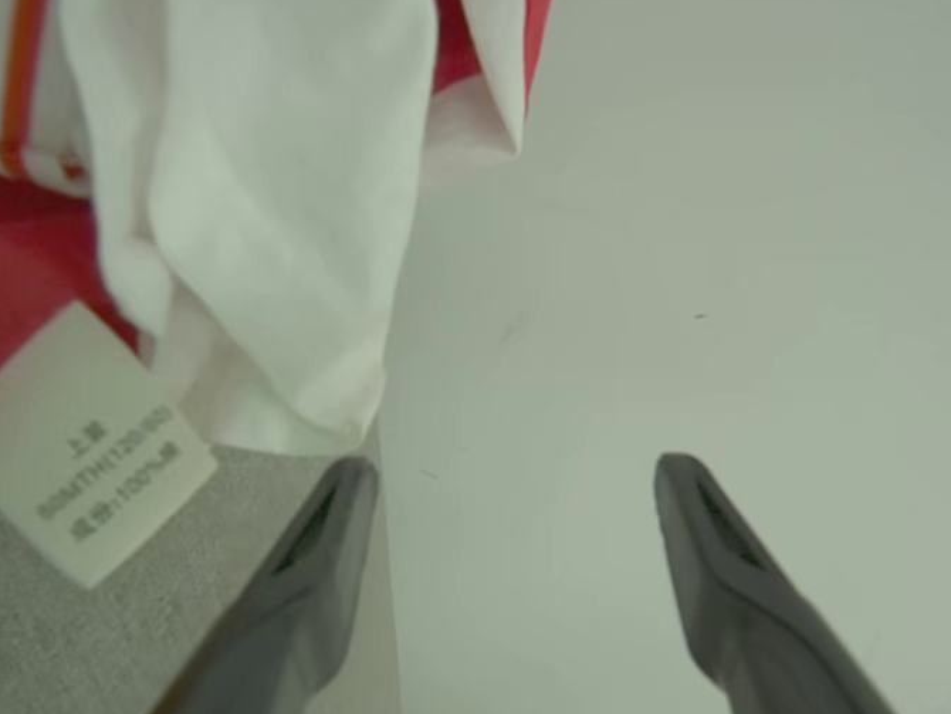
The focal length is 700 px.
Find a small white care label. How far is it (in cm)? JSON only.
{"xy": [73, 445], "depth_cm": 8.5}
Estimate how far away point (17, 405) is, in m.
0.085
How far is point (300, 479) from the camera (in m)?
0.260
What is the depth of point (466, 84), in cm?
14.8
